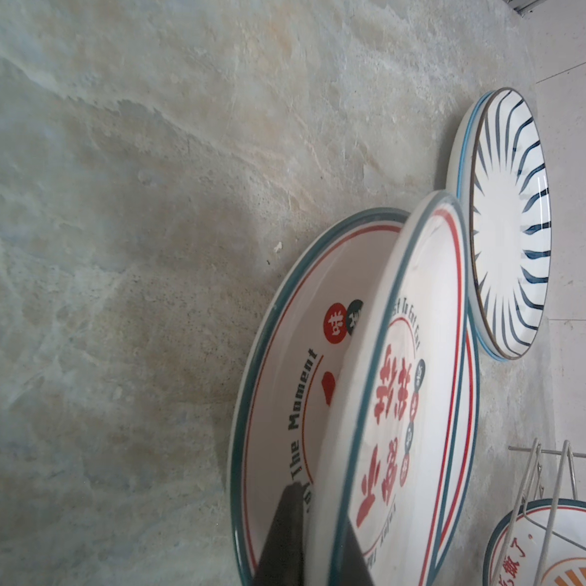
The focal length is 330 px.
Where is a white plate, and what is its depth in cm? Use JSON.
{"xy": [497, 179], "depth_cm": 27.6}
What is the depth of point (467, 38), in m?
0.276
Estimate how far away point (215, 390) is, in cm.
12.6
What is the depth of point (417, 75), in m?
0.223
